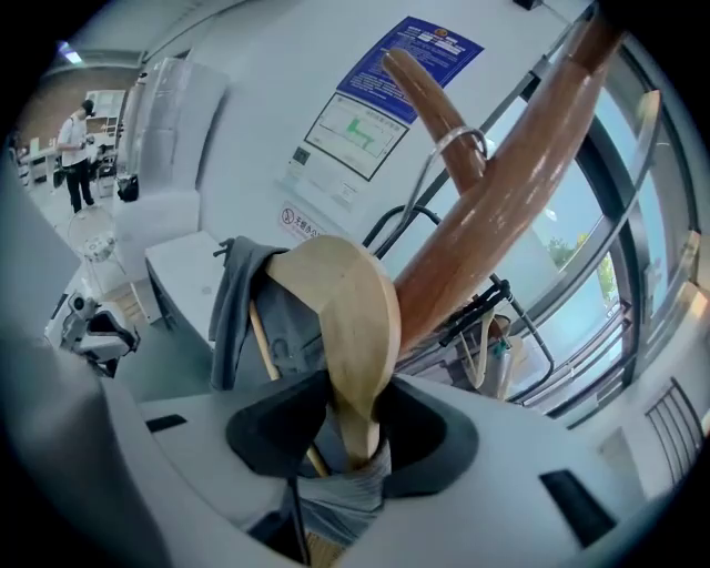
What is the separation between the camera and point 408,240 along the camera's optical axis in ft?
2.044

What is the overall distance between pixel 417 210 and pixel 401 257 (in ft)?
0.756

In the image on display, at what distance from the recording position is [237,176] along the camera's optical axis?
61.9 centimetres

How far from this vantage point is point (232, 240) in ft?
2.390

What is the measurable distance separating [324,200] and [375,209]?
184mm

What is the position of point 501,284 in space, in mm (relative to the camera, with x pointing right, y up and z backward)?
(471, 14, -439)

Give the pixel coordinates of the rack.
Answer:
(509, 188)

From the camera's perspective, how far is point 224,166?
1.994 feet

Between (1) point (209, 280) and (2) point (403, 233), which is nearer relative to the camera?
(2) point (403, 233)

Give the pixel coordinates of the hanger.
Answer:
(348, 300)

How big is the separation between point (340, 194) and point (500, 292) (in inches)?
24.28

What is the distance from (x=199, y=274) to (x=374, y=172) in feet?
3.472

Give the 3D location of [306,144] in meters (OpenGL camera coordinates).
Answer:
(-0.171, 0.504, -0.467)

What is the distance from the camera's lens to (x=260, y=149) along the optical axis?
0.533 metres

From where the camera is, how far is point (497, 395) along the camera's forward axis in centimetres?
38.3

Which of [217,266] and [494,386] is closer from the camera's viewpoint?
[494,386]

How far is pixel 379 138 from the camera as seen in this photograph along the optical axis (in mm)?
401

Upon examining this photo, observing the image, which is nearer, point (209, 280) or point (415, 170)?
point (415, 170)

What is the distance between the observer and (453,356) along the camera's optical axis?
21.90 inches
